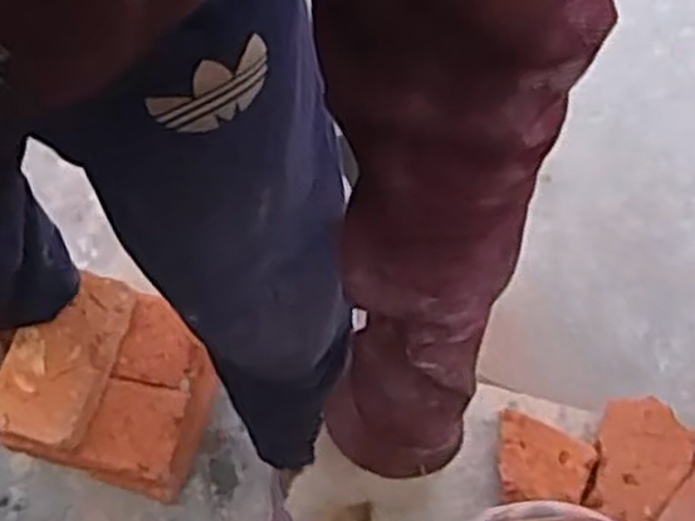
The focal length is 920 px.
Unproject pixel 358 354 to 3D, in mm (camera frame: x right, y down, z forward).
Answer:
(4, 45, 445)

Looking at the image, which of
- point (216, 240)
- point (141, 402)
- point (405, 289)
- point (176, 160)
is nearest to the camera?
point (405, 289)

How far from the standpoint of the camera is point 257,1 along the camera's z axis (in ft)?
1.519

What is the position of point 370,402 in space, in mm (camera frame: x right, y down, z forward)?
(10, 68, 447)

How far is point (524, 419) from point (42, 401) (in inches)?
21.35

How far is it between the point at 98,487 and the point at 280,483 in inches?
8.94

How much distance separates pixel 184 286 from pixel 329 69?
27.4 cm

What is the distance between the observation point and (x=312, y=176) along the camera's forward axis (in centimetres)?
60.2

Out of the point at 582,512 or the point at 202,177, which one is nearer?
the point at 202,177

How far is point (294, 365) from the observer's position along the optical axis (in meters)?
0.701

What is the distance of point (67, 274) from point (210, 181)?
1.754 ft

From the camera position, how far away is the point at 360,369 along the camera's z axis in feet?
1.476

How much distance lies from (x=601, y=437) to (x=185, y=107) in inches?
30.38

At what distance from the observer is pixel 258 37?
0.470 m

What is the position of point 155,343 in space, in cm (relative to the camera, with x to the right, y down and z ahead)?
(-22.5, 9.5, 105.7)

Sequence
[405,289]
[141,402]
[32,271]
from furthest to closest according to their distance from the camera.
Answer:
[141,402]
[32,271]
[405,289]

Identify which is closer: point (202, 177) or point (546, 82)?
point (546, 82)

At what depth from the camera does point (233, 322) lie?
62.7 centimetres

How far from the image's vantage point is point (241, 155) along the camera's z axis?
0.512 meters

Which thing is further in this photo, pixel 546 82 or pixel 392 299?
pixel 392 299

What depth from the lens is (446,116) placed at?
0.328 metres

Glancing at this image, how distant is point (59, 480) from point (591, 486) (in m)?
0.617

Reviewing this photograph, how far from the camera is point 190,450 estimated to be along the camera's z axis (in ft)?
3.551
